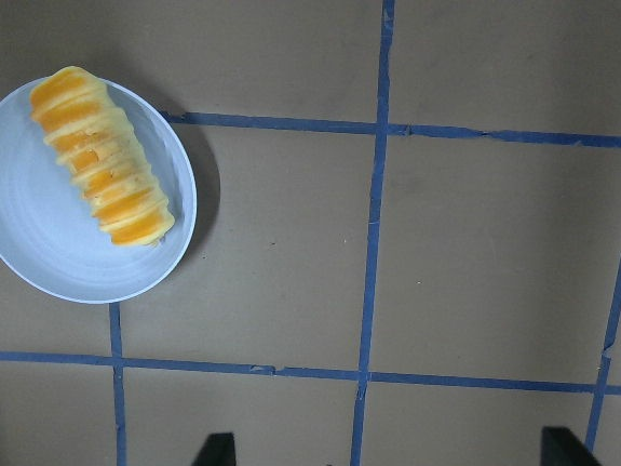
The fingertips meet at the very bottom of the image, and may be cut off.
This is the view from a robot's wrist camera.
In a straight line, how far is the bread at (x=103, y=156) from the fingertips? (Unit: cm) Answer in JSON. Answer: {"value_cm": 35.1}
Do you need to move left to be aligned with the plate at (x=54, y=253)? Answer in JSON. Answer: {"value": true}
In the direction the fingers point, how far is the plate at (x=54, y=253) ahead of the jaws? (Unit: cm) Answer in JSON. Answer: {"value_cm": 31.4}
